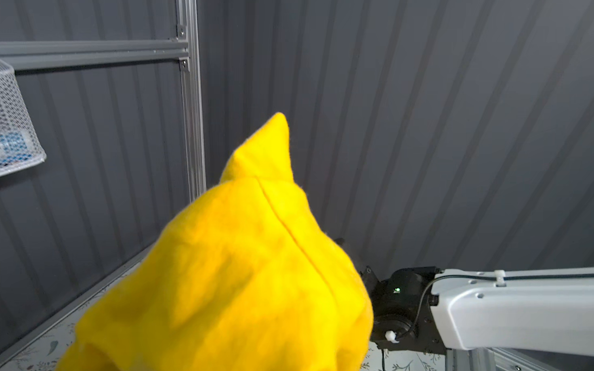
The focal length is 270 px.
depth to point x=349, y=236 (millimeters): 669
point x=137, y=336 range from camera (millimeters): 68
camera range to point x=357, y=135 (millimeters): 564
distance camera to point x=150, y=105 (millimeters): 598
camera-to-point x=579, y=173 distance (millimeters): 452
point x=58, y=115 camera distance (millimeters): 434
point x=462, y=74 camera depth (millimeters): 461
